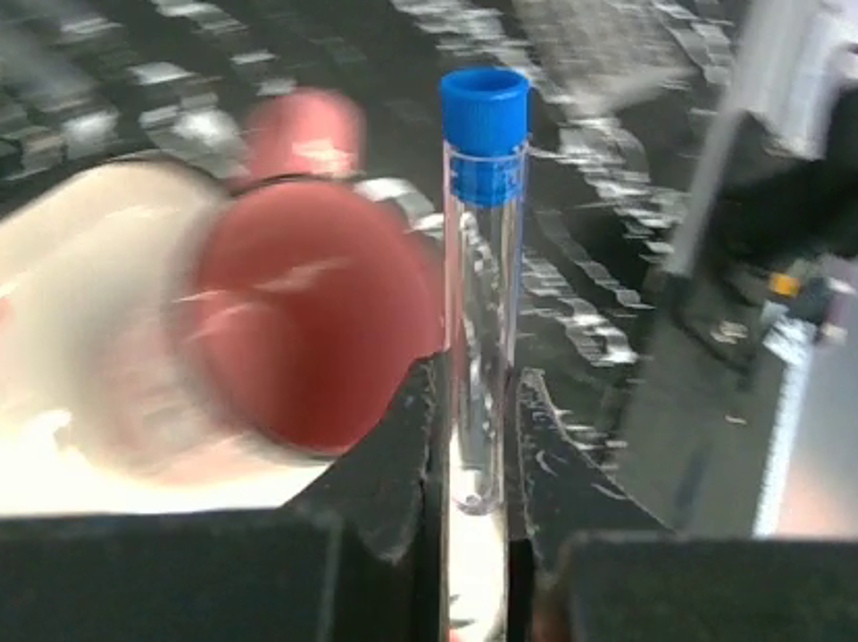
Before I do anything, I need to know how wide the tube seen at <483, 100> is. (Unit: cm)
1.2 centimeters

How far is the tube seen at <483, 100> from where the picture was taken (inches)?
4.5 inches

